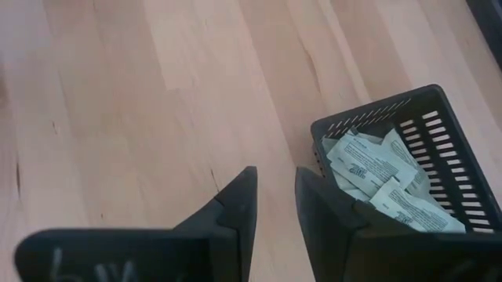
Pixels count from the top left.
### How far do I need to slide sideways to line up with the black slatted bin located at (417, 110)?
13.4 centimetres right

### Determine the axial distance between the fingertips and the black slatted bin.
11.9 centimetres

